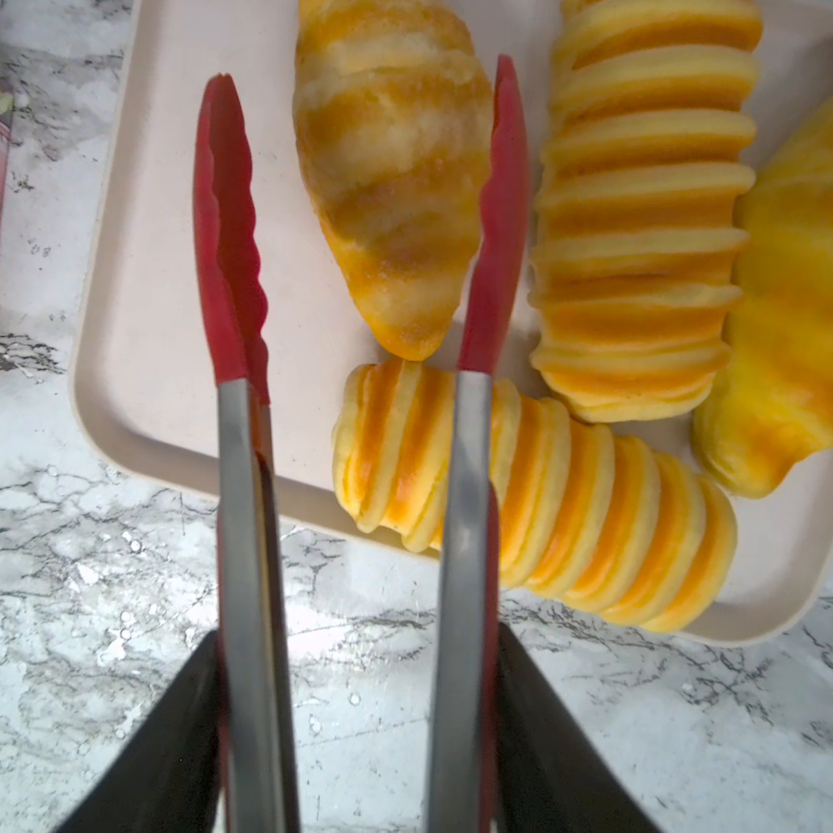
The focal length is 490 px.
<question>Need depth of the croissant at column 393, row 97 from the camera. Use inches.</question>
<answer>5.7 inches</answer>
<question>In the robot's wrist image, does the tool tip move up or down to aim at the croissant at column 393, row 97?</question>
<answer>up</answer>
<question>Along the gripper frame's vertical axis, how far is the pale tray at column 216, row 2 from where the gripper points (inches)?</question>
<answer>4.9 inches up</answer>
